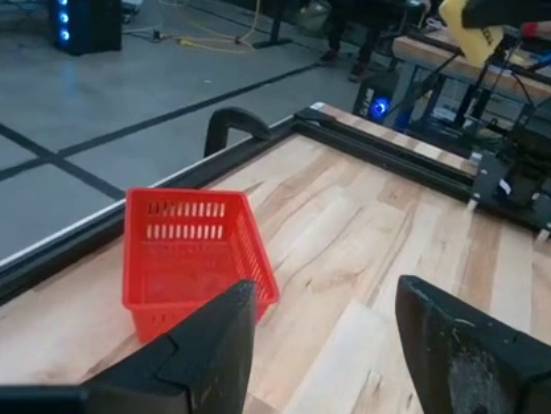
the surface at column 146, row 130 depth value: 254.3 cm
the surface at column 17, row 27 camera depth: 359.8 cm
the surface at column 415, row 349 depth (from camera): 9.1 cm
